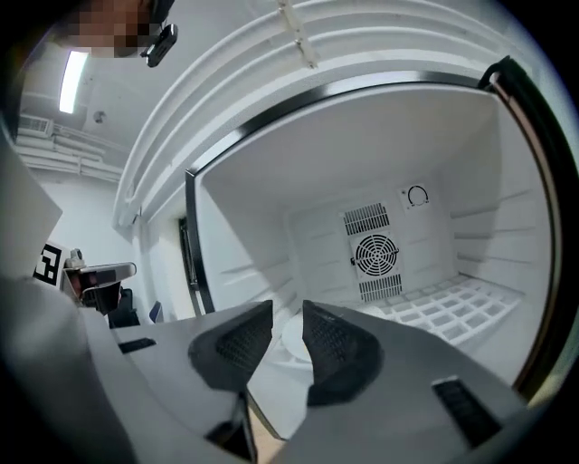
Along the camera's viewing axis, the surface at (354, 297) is 10.1in out.
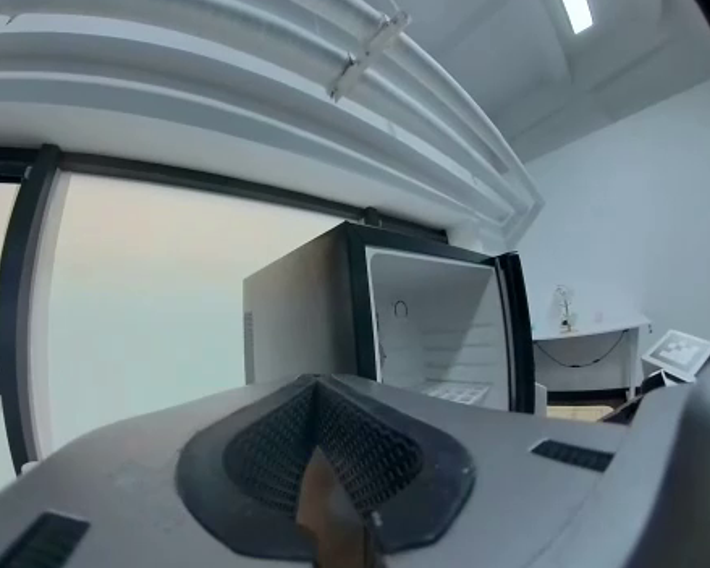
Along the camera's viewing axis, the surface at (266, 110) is 31.9in out.
